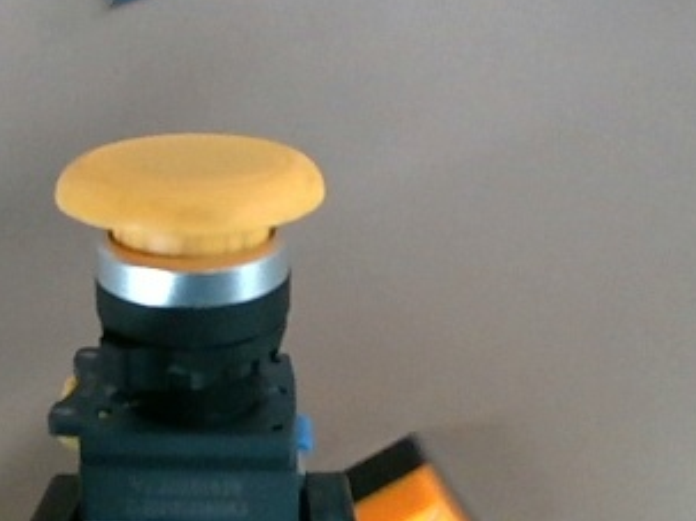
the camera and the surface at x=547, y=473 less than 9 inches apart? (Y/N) N
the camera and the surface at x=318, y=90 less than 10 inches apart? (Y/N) N
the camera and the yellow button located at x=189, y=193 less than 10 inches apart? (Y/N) Y
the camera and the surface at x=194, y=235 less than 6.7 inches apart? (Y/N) Y
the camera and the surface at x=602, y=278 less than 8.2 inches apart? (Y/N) N
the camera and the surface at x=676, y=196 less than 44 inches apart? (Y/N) Y
